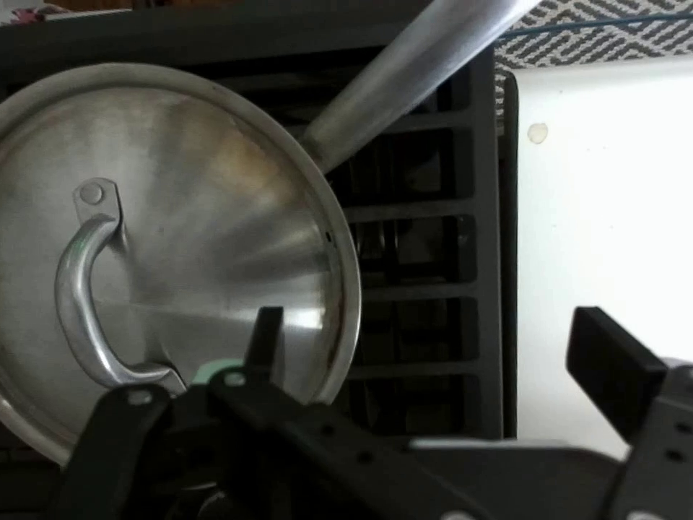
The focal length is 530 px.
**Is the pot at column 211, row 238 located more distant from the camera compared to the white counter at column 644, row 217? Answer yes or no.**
no

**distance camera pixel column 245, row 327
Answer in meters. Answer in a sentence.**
The estimated depth of pixel column 245, row 327 from the camera is 0.228 meters.

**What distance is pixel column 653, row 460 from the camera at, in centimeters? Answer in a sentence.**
The camera is separated from pixel column 653, row 460 by 8.4 centimeters.

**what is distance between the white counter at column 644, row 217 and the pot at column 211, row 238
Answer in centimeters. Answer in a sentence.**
Measured in 3D, the distance from the white counter at column 644, row 217 to the pot at column 211, row 238 is 28.4 centimeters.

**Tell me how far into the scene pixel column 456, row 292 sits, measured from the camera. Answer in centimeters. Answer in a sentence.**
From the viewpoint of this photo, pixel column 456, row 292 is 33.4 centimeters away.

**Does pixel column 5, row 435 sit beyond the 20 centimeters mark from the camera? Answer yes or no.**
yes

